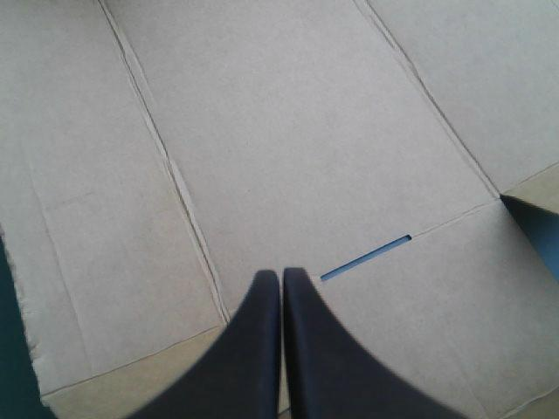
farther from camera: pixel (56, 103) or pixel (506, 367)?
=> pixel (56, 103)
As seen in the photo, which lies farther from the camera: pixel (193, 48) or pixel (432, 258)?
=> pixel (193, 48)
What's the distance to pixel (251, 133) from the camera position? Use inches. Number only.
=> 11.3
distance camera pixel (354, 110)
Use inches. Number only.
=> 11.3
